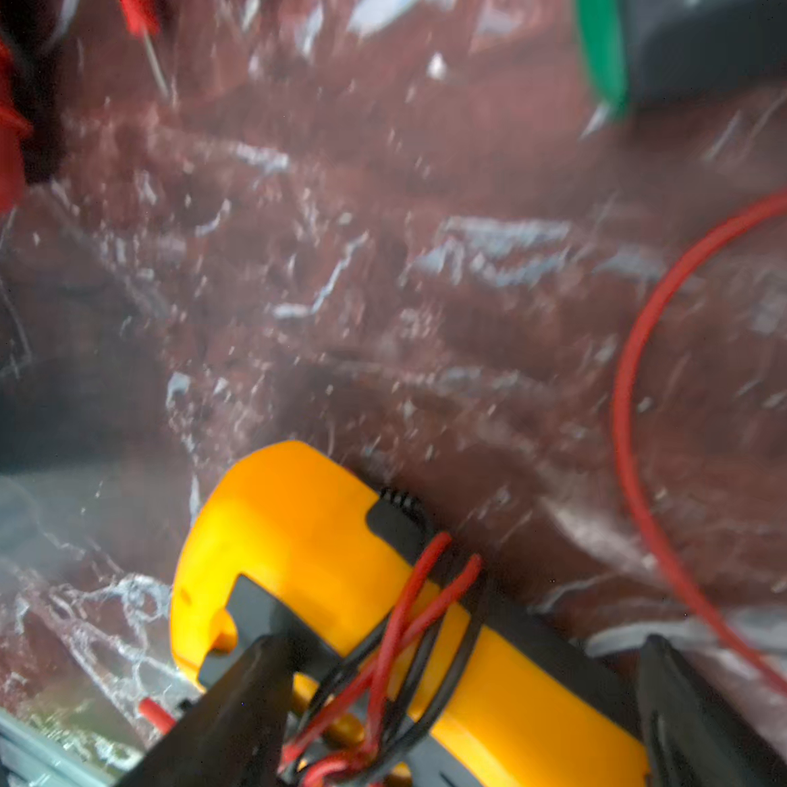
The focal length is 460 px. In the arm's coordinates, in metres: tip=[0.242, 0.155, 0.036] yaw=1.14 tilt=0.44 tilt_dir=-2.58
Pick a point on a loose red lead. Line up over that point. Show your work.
Loose red lead: at (634, 343)
Spot straight below the gripper: (459, 658)
Error right in the image ≈ 0.030 m
Error up in the image ≈ 0.060 m
Image right, in the arm's axes = (cos(yaw), sin(yaw)) = (cos(1.14), sin(1.14)) = (0.418, 0.909)
Image up, in the arm's axes = (-sin(yaw), cos(yaw)) = (-0.909, 0.418)
Move = error right · image right + error up · image up = 0.030 · (0.418, 0.909) + 0.060 · (-0.909, 0.418) = (-0.042, 0.052) m
New position = tip + move = (0.242, 0.155) + (-0.042, 0.052) = (0.200, 0.207) m
Length of the move = √((-0.042)² + 0.052²) = 0.067 m
Lined up already (within 0.02 m)? 0.067 ≥ 0.02, so no
